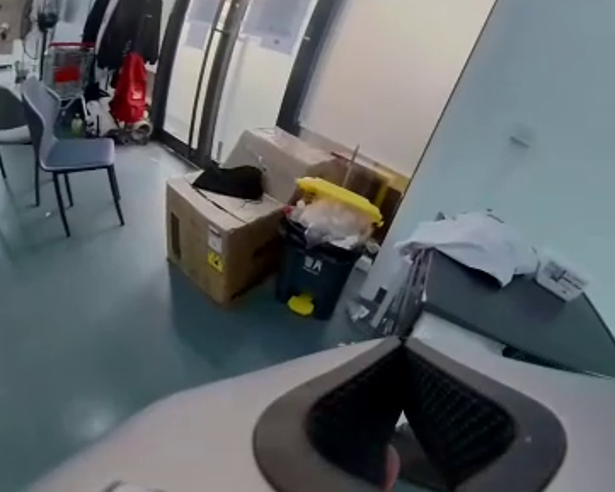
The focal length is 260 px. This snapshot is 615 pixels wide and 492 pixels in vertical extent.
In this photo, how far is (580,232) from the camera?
0.748 metres

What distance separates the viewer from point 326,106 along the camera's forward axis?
1511mm

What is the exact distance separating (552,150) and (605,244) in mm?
569

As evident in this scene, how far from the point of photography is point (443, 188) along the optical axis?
1.037 m

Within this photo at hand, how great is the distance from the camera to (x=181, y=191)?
45.10 inches

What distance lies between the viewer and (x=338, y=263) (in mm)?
1080

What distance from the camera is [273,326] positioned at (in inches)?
50.15

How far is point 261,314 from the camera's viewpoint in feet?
4.312

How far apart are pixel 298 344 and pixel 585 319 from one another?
1.128 meters

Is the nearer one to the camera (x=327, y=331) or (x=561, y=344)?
(x=561, y=344)

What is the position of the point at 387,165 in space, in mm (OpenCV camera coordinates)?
(465, -488, 1461)

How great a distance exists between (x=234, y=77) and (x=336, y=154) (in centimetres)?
100.4

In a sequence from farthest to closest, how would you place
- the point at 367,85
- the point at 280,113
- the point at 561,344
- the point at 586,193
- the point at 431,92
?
the point at 280,113 → the point at 367,85 → the point at 431,92 → the point at 586,193 → the point at 561,344

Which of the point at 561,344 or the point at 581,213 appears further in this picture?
the point at 581,213

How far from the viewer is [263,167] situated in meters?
1.311

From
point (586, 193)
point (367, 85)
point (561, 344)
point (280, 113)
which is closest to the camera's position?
point (561, 344)

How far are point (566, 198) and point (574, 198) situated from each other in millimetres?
43

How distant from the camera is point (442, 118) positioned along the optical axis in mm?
922

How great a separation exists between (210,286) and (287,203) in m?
0.530

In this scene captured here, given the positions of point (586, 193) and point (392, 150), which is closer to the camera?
point (586, 193)

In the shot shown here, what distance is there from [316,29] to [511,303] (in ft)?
5.670

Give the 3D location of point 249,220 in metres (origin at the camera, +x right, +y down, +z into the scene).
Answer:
(-0.239, -0.102, 1.101)

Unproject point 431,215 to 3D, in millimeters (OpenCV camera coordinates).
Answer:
(582, -143, 1120)
